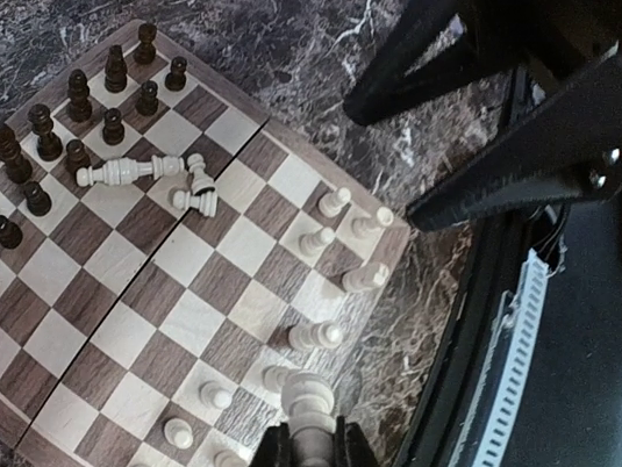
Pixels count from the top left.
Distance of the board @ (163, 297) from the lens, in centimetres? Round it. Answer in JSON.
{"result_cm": 22}
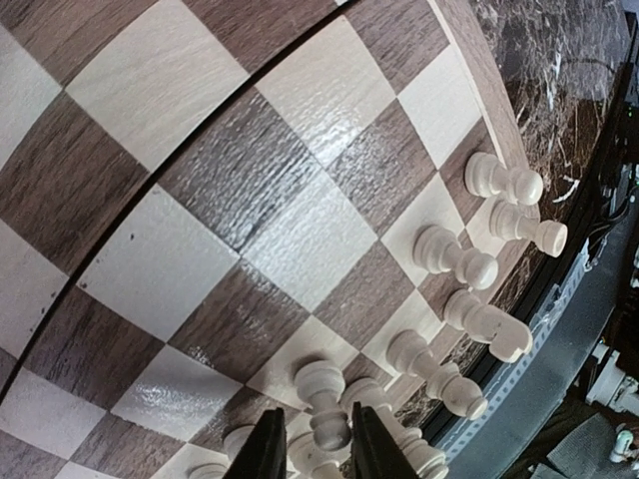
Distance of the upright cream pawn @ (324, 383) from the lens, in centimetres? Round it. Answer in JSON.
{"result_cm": 10}
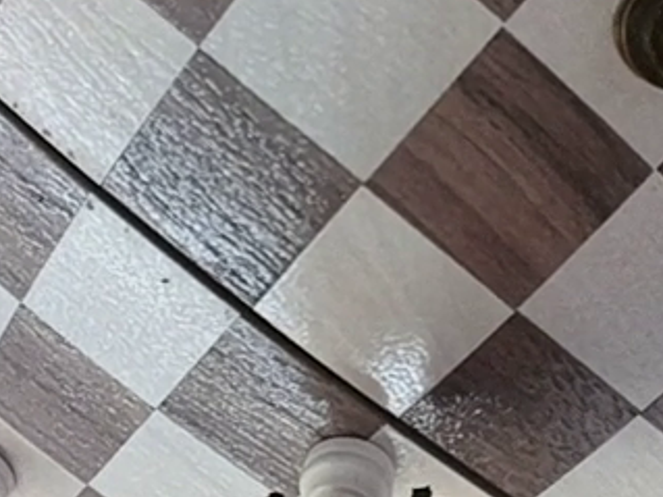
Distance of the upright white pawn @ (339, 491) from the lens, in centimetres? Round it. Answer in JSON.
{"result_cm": 11}
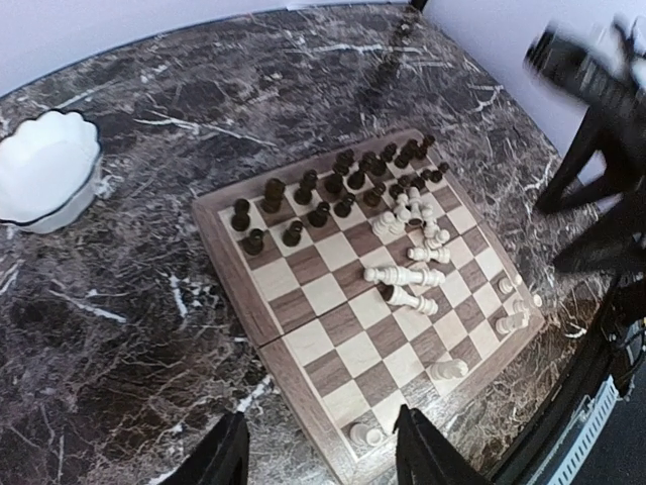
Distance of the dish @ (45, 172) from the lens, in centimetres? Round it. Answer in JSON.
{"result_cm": 29}
